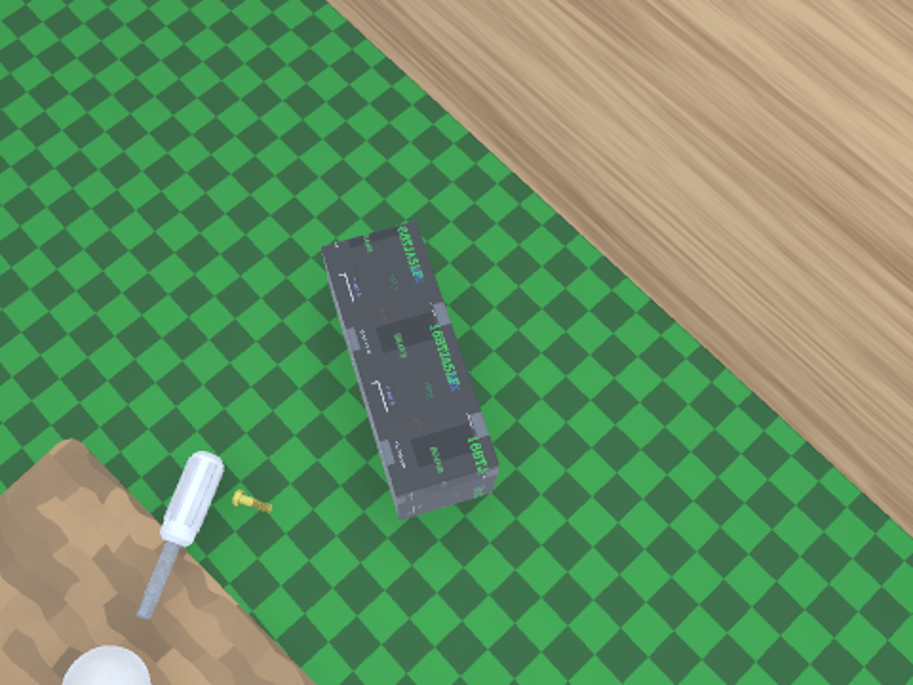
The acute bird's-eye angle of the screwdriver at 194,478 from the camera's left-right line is 72 deg.
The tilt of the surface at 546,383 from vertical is 90 deg.
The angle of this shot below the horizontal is 69 deg.
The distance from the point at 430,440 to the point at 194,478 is 0.134 m.
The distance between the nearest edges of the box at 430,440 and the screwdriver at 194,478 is 0.084 m.
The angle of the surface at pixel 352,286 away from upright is 90 deg.
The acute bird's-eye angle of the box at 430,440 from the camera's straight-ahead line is 21 deg.
